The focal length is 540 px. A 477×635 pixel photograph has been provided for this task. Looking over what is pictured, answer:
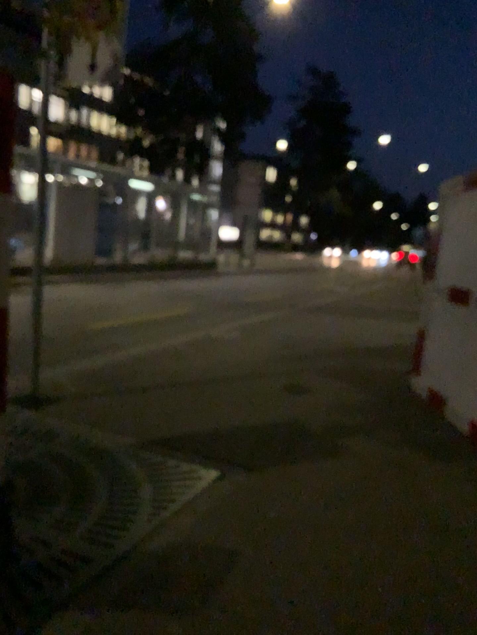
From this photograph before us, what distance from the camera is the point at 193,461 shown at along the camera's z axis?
3320mm

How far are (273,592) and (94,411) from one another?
2.25 metres

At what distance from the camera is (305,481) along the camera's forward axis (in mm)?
3162

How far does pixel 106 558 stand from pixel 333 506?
1218 mm

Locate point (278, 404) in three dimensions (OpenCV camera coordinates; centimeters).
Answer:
(35, 81, 465)

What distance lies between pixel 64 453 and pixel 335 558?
169 cm

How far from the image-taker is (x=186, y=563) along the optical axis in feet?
7.44

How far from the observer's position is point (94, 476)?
3.01m

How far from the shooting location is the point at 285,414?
4.38m

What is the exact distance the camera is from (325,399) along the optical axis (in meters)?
4.93

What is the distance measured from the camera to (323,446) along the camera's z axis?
3.73 metres

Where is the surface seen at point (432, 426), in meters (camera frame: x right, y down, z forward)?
(1.58, 0.94, 4.38)

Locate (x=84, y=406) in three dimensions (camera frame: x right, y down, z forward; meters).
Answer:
(-1.15, 0.73, 4.08)

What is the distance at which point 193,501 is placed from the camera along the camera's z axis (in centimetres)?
283

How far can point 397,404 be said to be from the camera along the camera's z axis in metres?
4.93

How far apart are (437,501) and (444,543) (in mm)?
446
